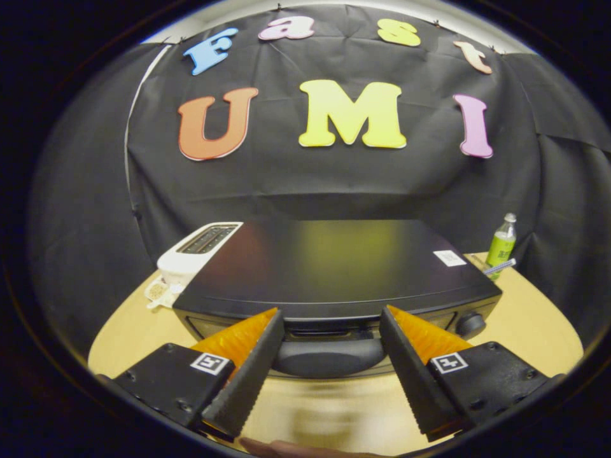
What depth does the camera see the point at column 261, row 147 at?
approx. 617 mm

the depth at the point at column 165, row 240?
approx. 699 mm

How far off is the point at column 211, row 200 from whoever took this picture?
approx. 657 mm

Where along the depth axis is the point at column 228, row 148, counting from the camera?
approx. 618 mm

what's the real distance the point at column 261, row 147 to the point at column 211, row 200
approx. 258 mm

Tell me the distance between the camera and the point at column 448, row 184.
approx. 564 mm

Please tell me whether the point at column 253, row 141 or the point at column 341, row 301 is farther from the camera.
the point at column 253, row 141

